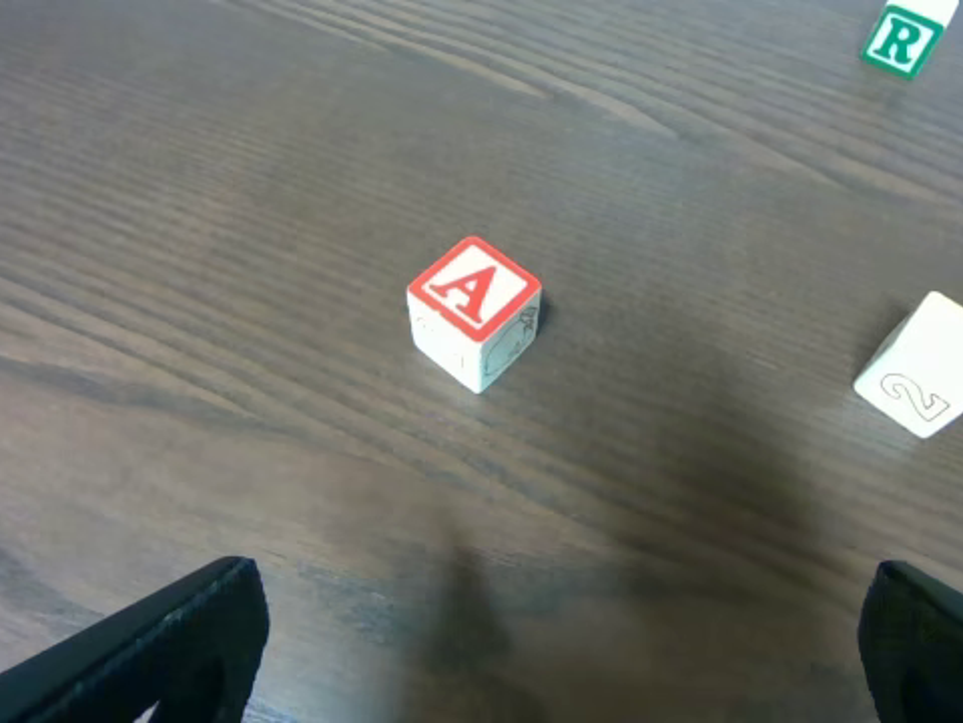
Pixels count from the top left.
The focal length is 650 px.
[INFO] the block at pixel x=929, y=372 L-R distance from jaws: Right 0.12 m
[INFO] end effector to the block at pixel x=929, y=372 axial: 0.11 m
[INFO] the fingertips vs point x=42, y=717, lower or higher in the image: Higher
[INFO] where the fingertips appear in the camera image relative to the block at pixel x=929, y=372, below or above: Below
